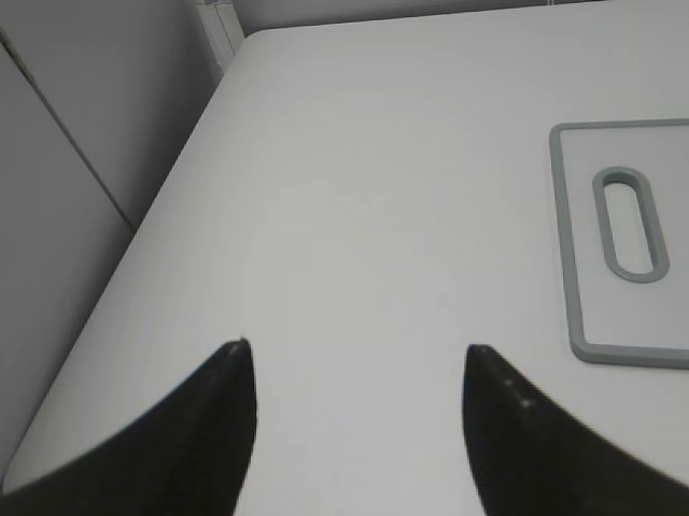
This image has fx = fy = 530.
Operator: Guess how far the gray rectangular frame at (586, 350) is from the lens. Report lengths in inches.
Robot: Looks like 13.1 inches.
